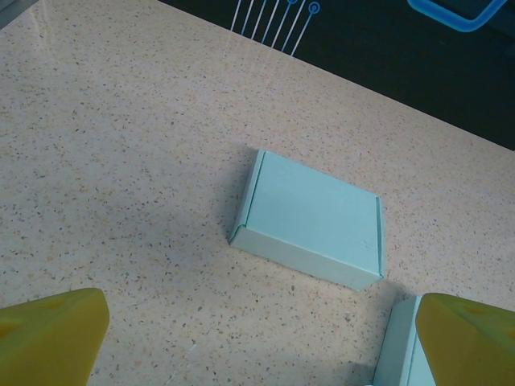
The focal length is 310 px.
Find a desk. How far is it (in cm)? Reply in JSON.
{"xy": [121, 121], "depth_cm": 35.3}
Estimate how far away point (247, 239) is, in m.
0.299
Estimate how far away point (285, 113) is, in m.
0.454
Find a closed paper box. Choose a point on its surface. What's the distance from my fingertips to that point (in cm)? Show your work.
Where the fingertips would meet: at (261, 307), depth ≈ 9.3 cm
Closed paper box: at (310, 219), depth ≈ 31.4 cm
Forward = object depth - fingertip depth = 31.4 - 9.3 = 22.1 cm
Right of the fingertips ≈ 5.1 cm
Down from the fingertips ≈ -0.8 cm
Total distance = √(forward² + right² + down²) = √(22.1² + 5.1² + (-0.8)²) = 22.7 cm
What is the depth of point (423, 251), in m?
0.402
